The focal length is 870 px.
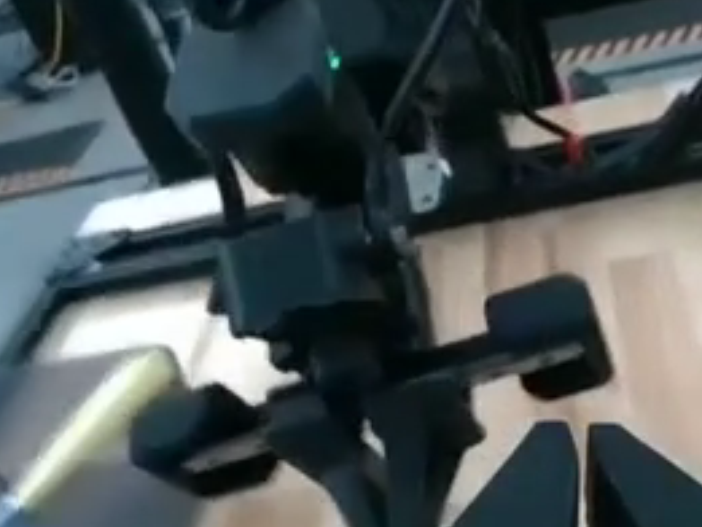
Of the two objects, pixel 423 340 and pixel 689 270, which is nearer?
pixel 423 340

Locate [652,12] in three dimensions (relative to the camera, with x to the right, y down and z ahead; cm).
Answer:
(33.7, -28.3, 94.6)

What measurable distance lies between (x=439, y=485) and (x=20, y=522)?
0.272 meters

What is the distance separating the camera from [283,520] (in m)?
0.489

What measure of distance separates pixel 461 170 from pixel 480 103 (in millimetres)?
57

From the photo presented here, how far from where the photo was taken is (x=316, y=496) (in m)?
0.495

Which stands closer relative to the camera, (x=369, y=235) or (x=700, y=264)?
(x=369, y=235)

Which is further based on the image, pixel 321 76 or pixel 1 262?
pixel 1 262

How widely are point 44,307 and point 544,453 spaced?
28.14 inches

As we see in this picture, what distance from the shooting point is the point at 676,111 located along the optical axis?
623 millimetres

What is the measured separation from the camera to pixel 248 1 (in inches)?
13.14

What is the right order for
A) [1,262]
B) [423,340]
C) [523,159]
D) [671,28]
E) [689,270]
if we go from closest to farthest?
[423,340], [689,270], [523,159], [671,28], [1,262]

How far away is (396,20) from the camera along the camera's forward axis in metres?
0.407

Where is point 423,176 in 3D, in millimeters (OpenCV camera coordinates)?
(60, -70, 702)

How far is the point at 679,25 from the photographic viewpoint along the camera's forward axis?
94.5cm

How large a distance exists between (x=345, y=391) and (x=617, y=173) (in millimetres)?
396

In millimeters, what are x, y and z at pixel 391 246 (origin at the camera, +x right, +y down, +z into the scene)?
(16, -6, 324)

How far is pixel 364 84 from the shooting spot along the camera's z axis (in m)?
0.395

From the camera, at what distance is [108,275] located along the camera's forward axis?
764mm

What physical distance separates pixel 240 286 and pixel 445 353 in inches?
3.17

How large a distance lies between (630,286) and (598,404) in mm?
111

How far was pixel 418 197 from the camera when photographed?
2.282 ft

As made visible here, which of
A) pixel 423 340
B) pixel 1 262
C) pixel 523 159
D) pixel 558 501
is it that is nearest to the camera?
pixel 558 501
